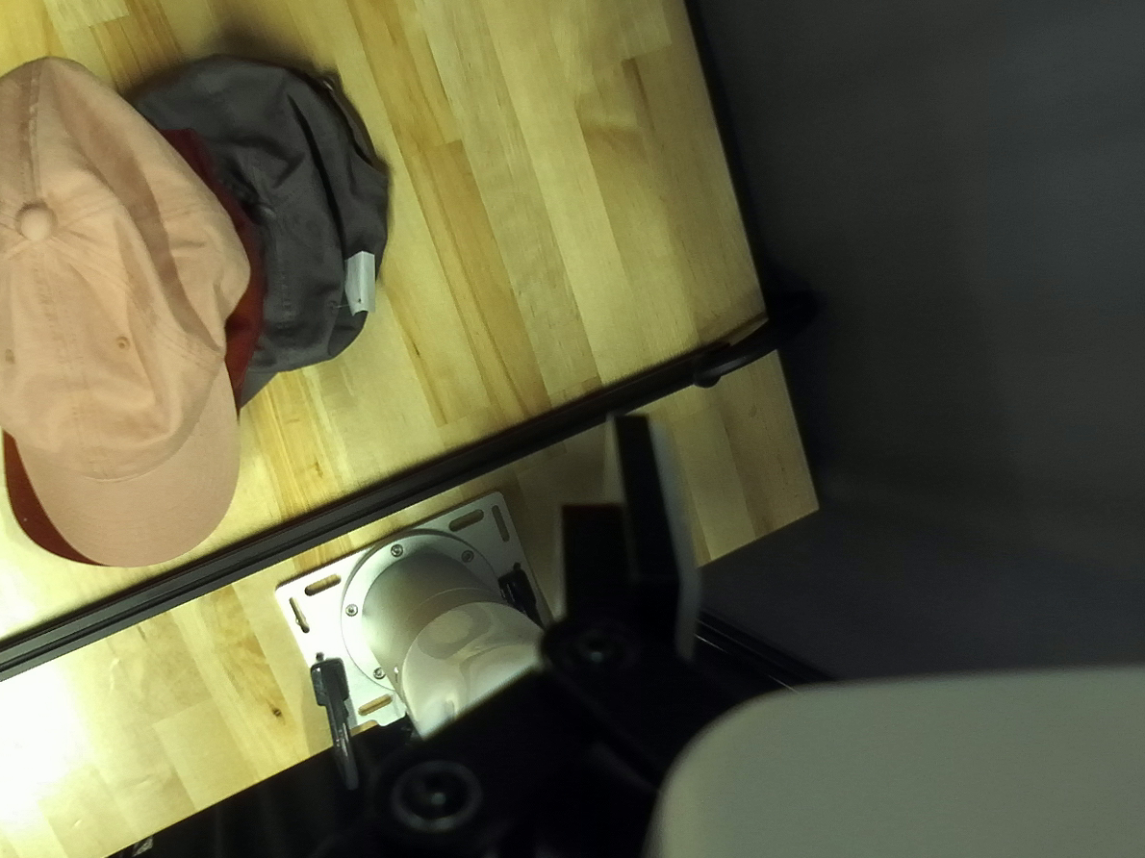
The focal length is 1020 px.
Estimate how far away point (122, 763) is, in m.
0.715
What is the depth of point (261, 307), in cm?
60.5
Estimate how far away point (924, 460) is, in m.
0.730
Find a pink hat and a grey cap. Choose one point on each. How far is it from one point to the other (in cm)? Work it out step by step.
Pink hat: pixel (77, 245), depth ~ 52.2 cm
Grey cap: pixel (269, 115), depth ~ 61.3 cm
Difference across the image ~ 12.8 cm
Depth difference = 61.3 - 52.2 = 9.1 cm
Total distance = sqrt(difference across the image**2 + depth difference**2) = sqrt(12.8**2 + 9.1**2) = 15.7 cm
